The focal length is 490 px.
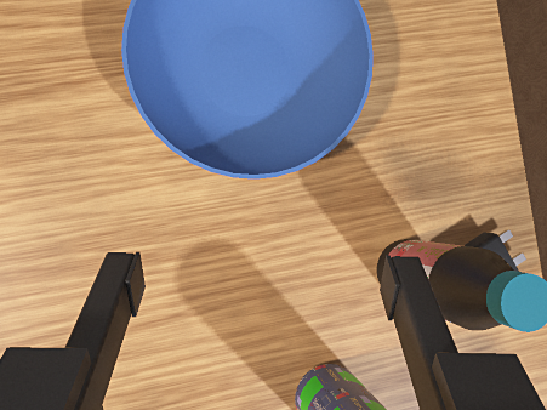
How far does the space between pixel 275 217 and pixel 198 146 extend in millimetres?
84

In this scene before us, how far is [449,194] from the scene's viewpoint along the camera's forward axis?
40.8cm

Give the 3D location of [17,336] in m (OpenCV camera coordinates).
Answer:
(-0.186, 0.096, 0.354)

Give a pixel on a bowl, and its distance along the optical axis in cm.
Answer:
(248,64), 37.9 cm

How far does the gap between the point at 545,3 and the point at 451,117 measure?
483 millimetres

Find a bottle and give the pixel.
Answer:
(478,286)

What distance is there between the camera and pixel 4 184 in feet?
1.161

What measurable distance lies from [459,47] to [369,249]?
18.5 centimetres

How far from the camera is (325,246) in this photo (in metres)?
0.391

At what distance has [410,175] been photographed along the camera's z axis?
1.321 feet

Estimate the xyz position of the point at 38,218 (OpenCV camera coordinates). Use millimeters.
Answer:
(-173, 10, 357)

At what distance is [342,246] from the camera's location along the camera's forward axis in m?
0.393

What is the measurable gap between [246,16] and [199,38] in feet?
0.135

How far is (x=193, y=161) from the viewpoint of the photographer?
0.329 metres

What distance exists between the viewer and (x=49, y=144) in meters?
0.359

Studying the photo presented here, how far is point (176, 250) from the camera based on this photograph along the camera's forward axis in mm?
372
